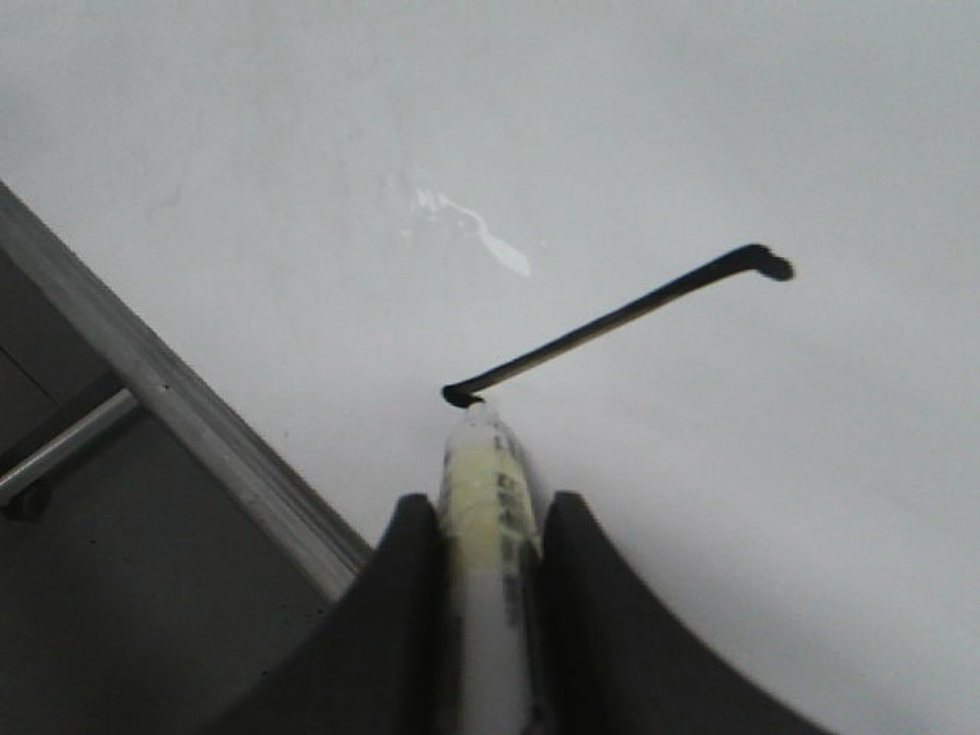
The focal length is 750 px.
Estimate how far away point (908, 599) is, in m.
0.14
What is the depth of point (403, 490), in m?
0.20
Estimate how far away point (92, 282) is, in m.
0.26
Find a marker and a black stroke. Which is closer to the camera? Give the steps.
Marker: at (487, 507), depth ≈ 11.0 cm
Black stroke: at (613, 325), depth ≈ 16.9 cm
Compare the depths: 11.0 < 16.9
Answer: marker
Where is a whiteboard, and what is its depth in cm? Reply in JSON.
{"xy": [689, 124], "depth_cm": 15.9}
